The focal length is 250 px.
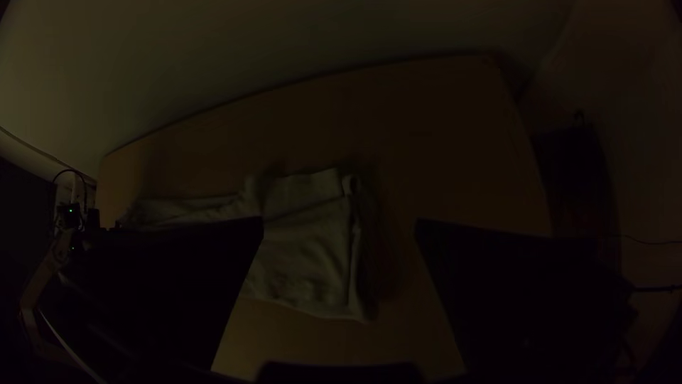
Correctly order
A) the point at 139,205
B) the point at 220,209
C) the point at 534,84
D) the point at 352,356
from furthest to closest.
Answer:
the point at 534,84, the point at 139,205, the point at 220,209, the point at 352,356

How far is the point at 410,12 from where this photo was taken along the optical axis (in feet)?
1.160

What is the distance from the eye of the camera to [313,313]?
297 millimetres

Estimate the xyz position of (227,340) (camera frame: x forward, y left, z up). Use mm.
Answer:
(314, 199, -316)

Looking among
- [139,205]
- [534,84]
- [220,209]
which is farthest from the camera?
[534,84]

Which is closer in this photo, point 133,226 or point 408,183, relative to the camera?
point 408,183

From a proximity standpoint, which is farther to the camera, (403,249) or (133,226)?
(133,226)

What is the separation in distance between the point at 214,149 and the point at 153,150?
0.751ft

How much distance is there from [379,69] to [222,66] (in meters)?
0.298

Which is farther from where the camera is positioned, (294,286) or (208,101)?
(208,101)

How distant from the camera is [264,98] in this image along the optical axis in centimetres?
45.1

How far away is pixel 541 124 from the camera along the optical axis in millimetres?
840

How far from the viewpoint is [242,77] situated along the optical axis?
446mm

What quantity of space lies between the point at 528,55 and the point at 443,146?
0.441 m

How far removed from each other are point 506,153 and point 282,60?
429mm

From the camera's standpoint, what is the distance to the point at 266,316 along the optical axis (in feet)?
1.052

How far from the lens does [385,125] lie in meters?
0.384

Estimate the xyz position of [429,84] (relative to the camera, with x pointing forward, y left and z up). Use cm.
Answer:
(39.3, -15.7, 13.7)

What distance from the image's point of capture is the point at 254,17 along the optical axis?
0.321 m

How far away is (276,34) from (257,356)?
55.1 centimetres

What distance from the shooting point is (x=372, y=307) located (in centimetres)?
29.9

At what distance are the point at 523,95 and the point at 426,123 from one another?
55.8 centimetres

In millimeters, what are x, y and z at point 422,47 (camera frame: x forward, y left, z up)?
(435, -167, 232)
